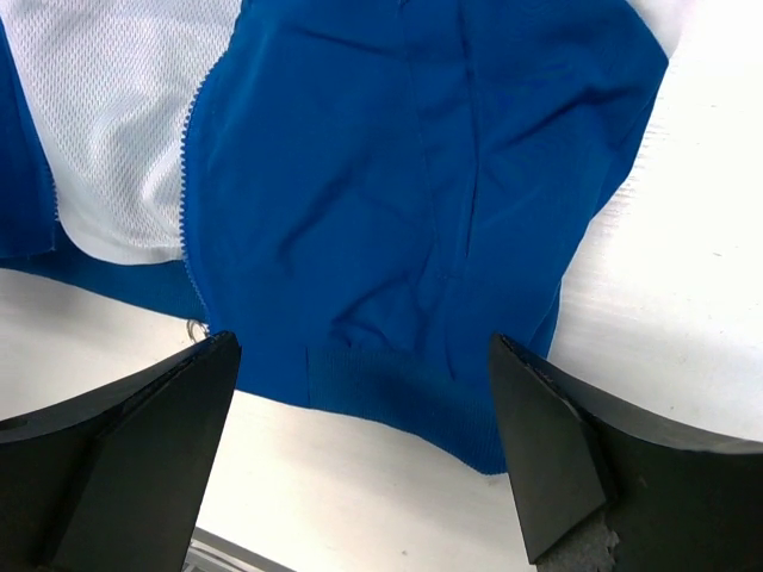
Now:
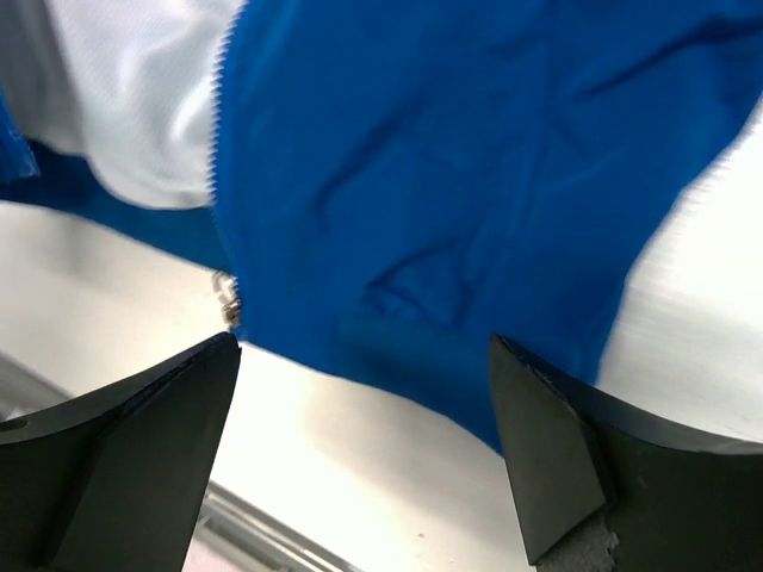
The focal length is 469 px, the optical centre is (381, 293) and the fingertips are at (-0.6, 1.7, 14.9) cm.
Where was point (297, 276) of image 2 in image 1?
[267, 317]
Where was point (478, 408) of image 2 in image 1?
[446, 425]
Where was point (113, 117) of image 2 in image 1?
[85, 184]
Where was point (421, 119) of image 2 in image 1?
[367, 173]
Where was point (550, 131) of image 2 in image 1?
[478, 177]
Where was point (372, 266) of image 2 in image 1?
[336, 302]
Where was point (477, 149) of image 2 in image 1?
[418, 195]
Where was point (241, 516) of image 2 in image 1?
[225, 559]
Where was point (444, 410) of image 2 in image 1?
[413, 429]
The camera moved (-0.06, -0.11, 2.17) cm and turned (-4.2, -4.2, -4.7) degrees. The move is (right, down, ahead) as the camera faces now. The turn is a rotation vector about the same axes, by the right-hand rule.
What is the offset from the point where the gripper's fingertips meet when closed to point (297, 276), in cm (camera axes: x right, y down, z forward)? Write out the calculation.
Same point in image 1: (267, 317)
Lens distortion: small
Corrected for the turn = (267, 317) rotated by (4.2, 4.2, 4.7) degrees = (303, 275)
Disparity in x = 303 − 297 = 6 px, too small to triangulate
Estimated depth ≈ 22.3 cm
Right of the camera = (x − centre x) × depth ÷ focal length = (297 − 381) × 22.3 ÷ 469 = -4.0 cm
Down from the camera = (y − centre y) × depth ÷ focal length = (276 − 293) × 22.3 ÷ 469 = -0.8 cm
From the fingertips = (right, down, depth) − fingertips = (-4.0, -0.8, 22.3) − (-0.6, 1.7, 14.9) = (-3.4, -2.5, 7.4) cm
Would the fingertips close on that exact spot? no
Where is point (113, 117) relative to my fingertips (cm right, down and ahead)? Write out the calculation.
Same point in image 1: (85, 184)
Lens distortion: small
Corrected for the turn = (85, 184) rotated by (4.2, 4.2, 4.7) degrees = (136, 130)
Disparity in x = 136 − 113 = 23 px
Pixels from centre = 136 − 381 = -245 px
Depth = (focal length × move right − pixels from centre × move ahead) ÷ disparity = (469 × (-0.06) − (-245) × 2.17) ÷ 23 = (-28.14 − (-531.65)) ÷ 23 = 503.51 ÷ 23 = 21.9 cm
Right of the camera ≈ -12.7 cm
Down from the camera ≈ -8.3 cm
From the fingertips = (right, down, depth) − fingertips = (-12.7, -8.3, 21.9) − (-0.6, 1.7, 14.9) = (-12.1, -10.0, 7.0) cm
Would the fingertips close on that exact spot? no
